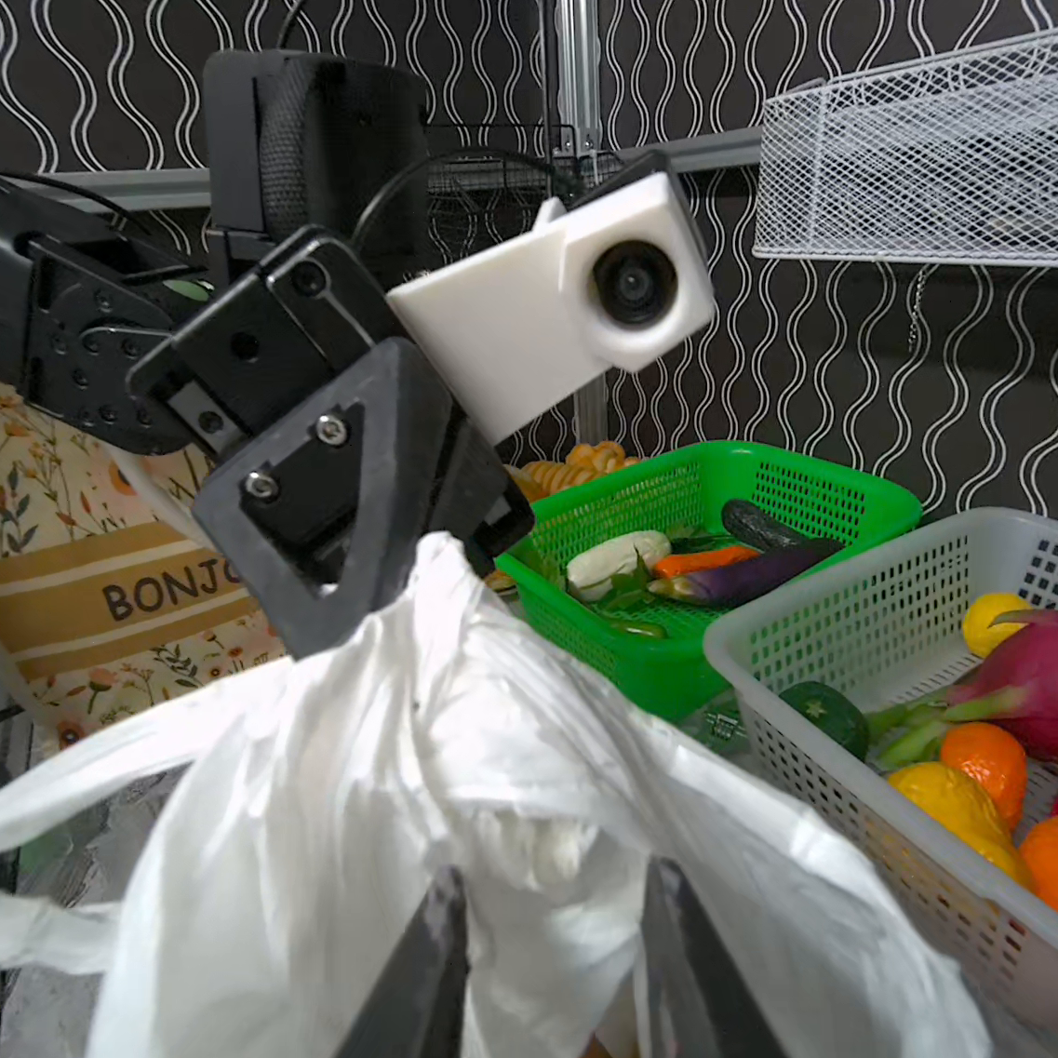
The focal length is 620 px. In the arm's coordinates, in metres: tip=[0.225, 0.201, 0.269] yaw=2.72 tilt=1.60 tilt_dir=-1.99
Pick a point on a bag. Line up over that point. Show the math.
Bag: pixel (418, 750)
Where the gripper would land: (550, 898)
Error right in the picture ≈ -0.019 m
Error up in the picture ≈ 0.009 m
Picture right, in the arm's axes = (cos(yaw), sin(yaw)) = (cos(2.72), sin(2.72)) = (-0.912, 0.409)
Picture up, in the arm's axes = (-sin(yaw), cos(yaw)) = (-0.409, -0.912)
Move = error right × picture right + error up × picture up = -0.019 × (-0.912, 0.409) + 0.009 × (-0.409, -0.912) = (0.014, -0.016) m
New position = tip + move = (0.225, 0.201) + (0.014, -0.016) = (0.239, 0.185) m
Length of the move = √(0.014² + (-0.016)²) = 0.021 m
Lined up before the move (within 0.02 m)? 0.021 ≥ 0.02, so no
